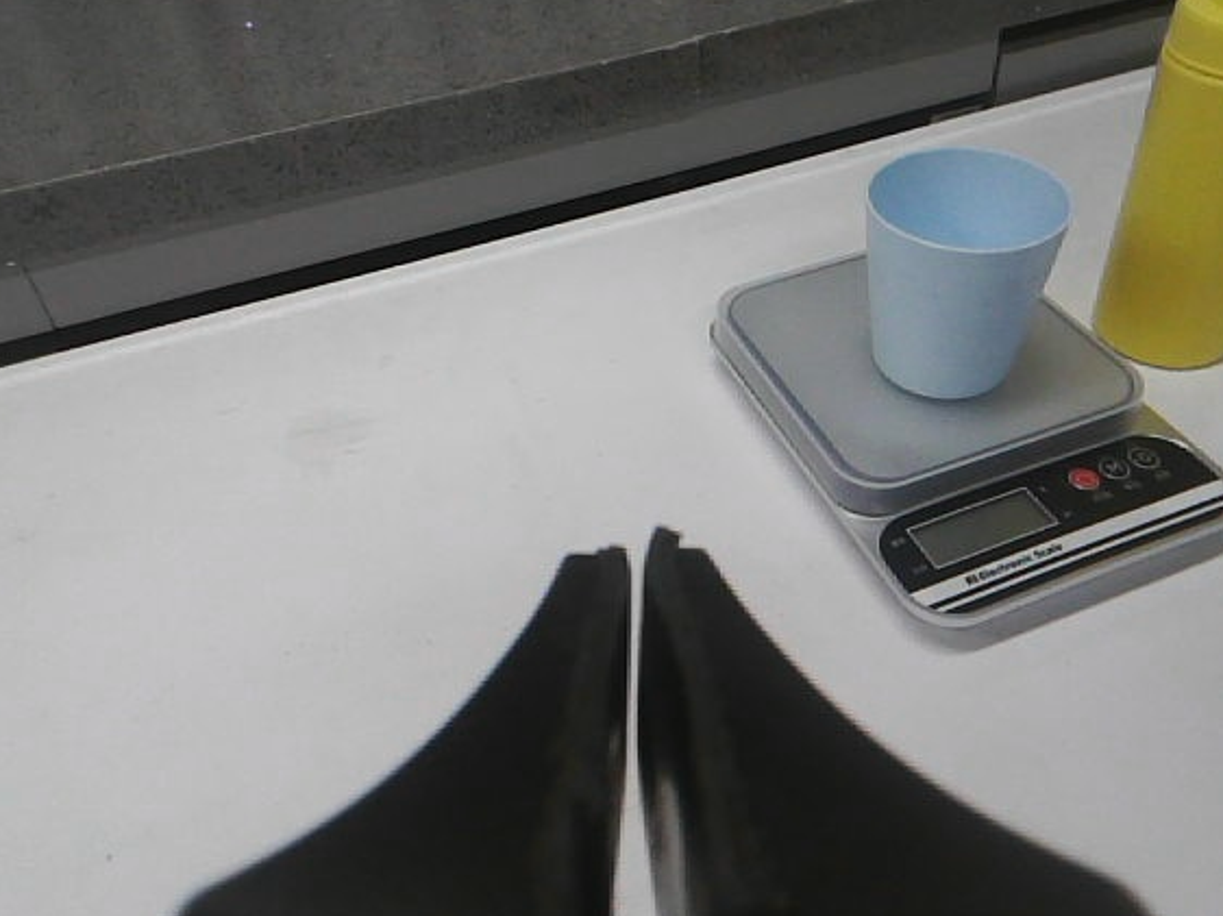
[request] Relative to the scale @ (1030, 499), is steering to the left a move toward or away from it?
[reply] Away from.
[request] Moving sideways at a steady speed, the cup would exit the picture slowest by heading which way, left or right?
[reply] Left.
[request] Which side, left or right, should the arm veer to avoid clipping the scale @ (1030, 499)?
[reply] Left.
